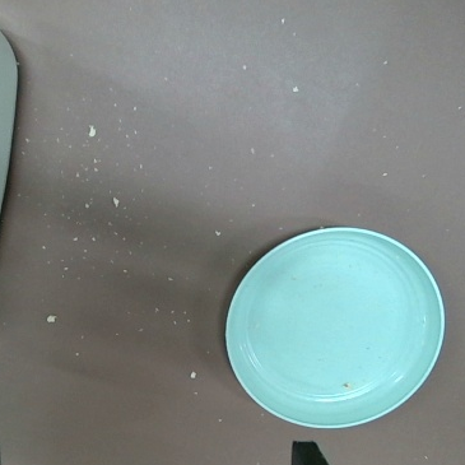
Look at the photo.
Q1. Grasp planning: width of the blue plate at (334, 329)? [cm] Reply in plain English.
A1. The width of the blue plate at (334, 329) is 20.0 cm.

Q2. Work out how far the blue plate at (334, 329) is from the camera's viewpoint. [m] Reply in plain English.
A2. The distance from the camera to the blue plate at (334, 329) is 0.471 m.

